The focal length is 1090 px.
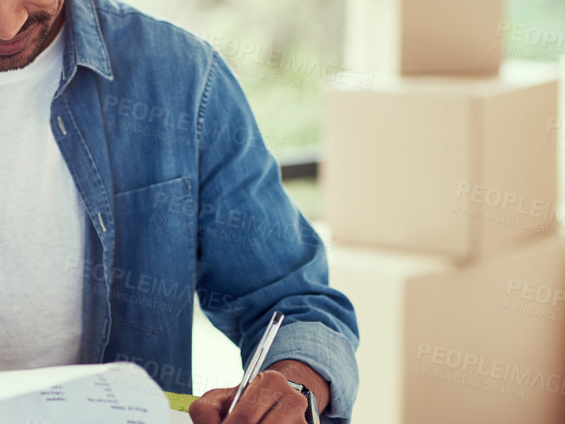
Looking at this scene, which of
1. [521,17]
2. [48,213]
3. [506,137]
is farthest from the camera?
[521,17]

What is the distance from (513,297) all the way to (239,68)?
2.75ft

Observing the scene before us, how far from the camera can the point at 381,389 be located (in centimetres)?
213

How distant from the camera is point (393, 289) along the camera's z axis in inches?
81.8

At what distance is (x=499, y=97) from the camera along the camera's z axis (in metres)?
2.12

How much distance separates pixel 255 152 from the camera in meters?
1.29

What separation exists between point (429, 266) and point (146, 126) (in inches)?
39.1

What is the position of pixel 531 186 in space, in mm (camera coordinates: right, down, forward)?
(508, -55, 2294)

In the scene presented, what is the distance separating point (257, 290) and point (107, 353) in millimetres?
195

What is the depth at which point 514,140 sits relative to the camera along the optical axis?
220 centimetres

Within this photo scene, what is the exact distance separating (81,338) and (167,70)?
12.9 inches

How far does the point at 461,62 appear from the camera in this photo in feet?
7.35

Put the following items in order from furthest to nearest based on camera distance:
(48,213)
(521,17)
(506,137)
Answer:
(521,17)
(506,137)
(48,213)

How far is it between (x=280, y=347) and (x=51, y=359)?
0.32 metres

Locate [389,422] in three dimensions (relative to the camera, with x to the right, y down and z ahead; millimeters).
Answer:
(201, 396, 2129)

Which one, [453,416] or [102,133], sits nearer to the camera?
[102,133]

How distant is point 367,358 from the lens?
7.02 feet

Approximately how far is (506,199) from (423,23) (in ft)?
1.27

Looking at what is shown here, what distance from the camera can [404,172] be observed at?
2.15 m

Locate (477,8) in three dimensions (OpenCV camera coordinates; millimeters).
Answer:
(394, -413, 2229)

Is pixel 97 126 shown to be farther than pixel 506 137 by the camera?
No

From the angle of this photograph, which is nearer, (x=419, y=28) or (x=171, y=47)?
(x=171, y=47)

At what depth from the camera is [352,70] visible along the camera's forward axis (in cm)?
233
